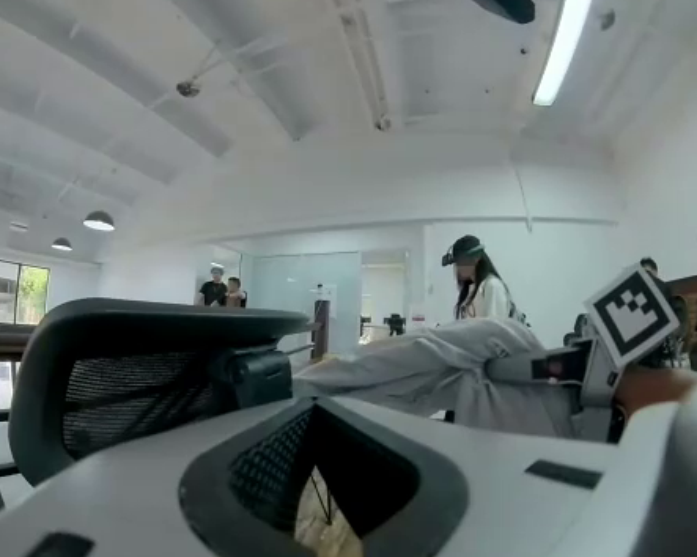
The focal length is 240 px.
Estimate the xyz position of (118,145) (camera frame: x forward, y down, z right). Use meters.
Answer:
(2.564, -2.297, -3.782)

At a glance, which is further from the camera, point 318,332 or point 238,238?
point 238,238

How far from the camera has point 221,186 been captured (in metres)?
3.545

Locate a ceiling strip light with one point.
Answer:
(565, 38)

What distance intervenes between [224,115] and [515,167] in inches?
155.95

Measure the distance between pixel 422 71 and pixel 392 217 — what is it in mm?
1690

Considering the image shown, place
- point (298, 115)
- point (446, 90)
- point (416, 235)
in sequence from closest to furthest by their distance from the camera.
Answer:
point (446, 90)
point (298, 115)
point (416, 235)

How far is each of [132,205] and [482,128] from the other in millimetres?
7033

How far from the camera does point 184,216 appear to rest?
3689mm

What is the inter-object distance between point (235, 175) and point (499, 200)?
3.862 metres

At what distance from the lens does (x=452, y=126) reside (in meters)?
2.713

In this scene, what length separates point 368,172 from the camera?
2951 mm

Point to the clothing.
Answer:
(439, 351)

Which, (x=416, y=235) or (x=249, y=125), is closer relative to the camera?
(x=249, y=125)

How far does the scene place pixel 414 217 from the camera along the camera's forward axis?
2.726m

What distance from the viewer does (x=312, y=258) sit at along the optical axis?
15.933ft

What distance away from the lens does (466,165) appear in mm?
2663

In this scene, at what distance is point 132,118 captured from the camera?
222.3 cm

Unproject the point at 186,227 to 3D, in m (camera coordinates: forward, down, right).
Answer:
(3.653, -0.946, -2.920)
